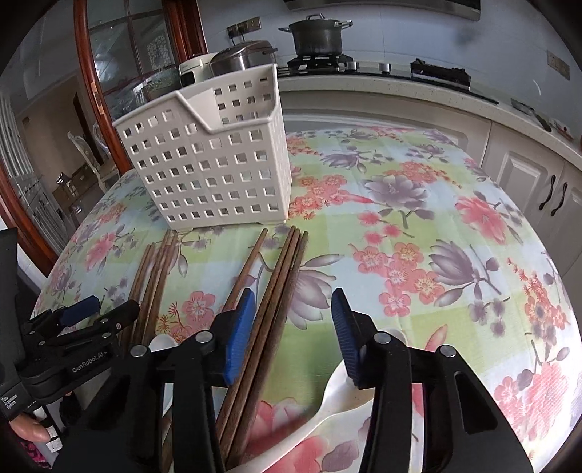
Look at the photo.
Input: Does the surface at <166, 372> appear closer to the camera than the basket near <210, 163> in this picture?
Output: Yes
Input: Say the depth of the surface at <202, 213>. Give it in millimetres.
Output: It's roughly 216 mm from the lens.
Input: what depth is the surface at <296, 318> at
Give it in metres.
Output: Depth: 0.153 m.
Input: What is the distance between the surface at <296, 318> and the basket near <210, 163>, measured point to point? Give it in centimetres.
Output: Around 14.2 cm.
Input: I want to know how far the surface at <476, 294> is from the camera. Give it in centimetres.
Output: The surface at <476, 294> sits about 13.6 cm away.
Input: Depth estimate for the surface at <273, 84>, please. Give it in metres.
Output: Maybe 0.170 m.
